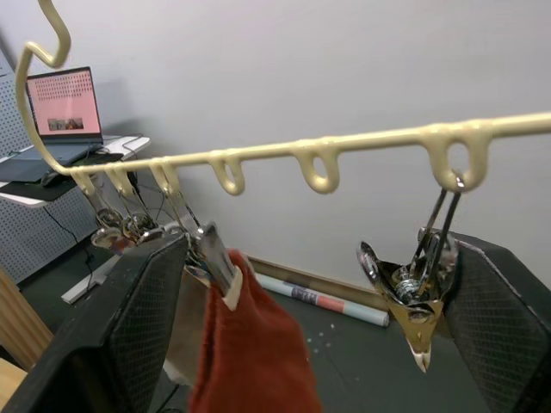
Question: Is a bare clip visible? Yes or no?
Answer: Yes.

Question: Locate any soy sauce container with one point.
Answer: I don't see the soy sauce container anywhere in the frame.

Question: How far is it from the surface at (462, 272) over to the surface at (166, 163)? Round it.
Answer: Around 9 cm.

